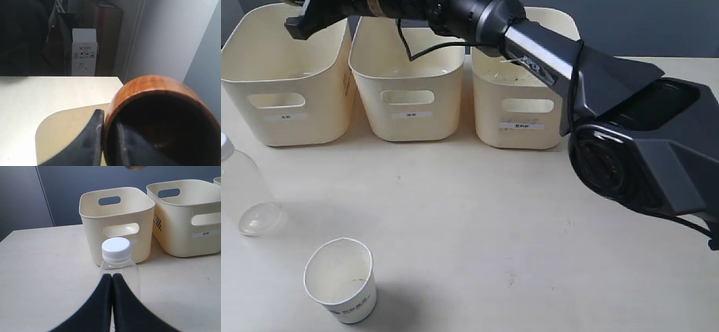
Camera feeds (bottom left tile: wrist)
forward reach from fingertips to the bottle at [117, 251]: 10 centimetres
